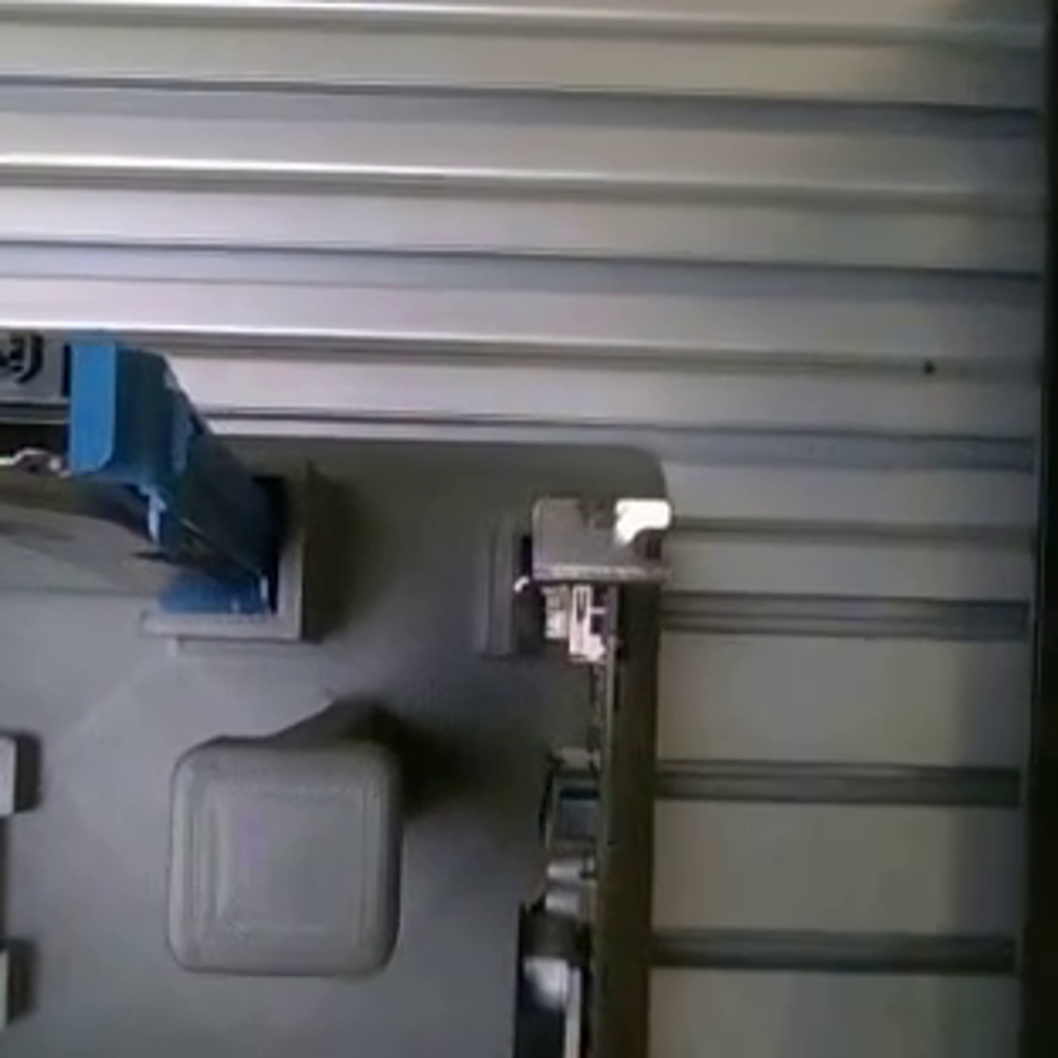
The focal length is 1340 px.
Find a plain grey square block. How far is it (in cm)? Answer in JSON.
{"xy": [283, 818], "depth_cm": 16.5}
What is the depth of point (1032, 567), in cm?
30.9
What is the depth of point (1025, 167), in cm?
31.5
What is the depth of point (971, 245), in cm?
31.4
